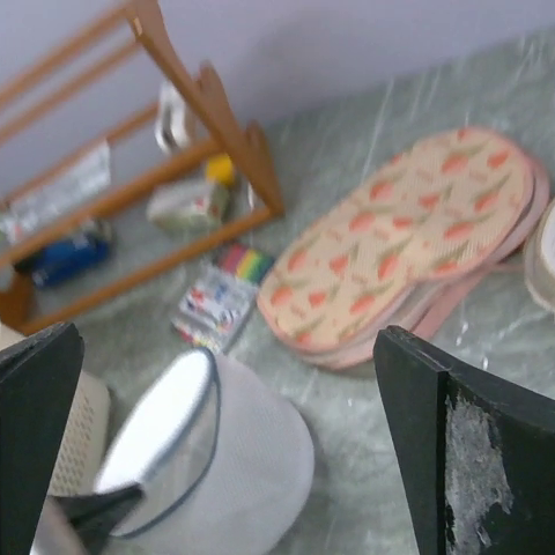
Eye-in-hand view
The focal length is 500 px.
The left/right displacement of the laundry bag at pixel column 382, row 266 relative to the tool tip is 143 millimetres to the right.
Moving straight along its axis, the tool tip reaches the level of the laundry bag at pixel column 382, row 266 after 256 millimetres.
